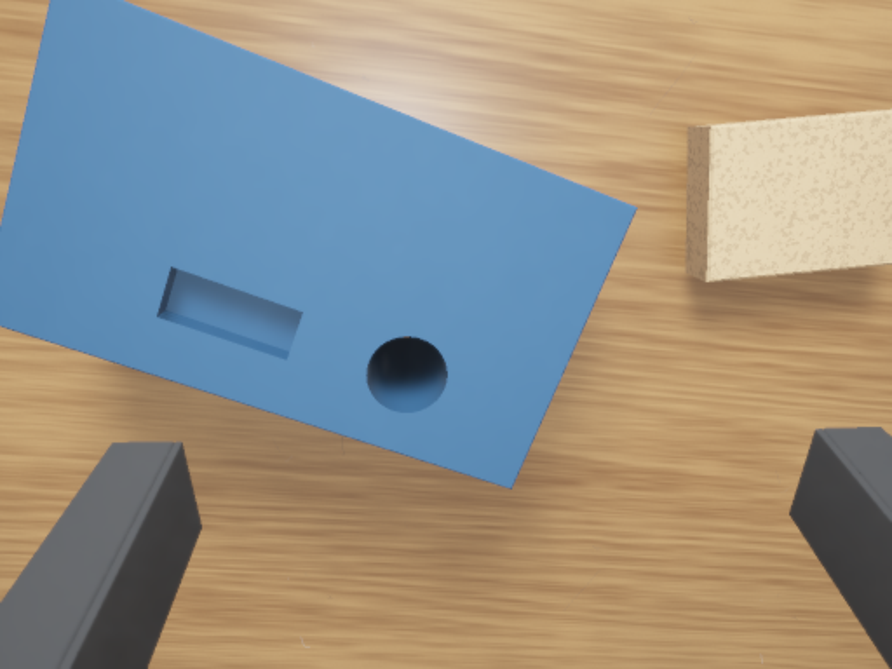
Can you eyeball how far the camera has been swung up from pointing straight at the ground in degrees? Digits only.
17

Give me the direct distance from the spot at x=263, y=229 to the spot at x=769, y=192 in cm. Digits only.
14.4

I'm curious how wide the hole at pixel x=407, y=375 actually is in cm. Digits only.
1.9

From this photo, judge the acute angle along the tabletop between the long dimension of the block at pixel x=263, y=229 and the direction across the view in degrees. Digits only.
21

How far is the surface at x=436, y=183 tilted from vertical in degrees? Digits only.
90

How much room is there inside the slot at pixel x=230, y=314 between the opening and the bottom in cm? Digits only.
0.6

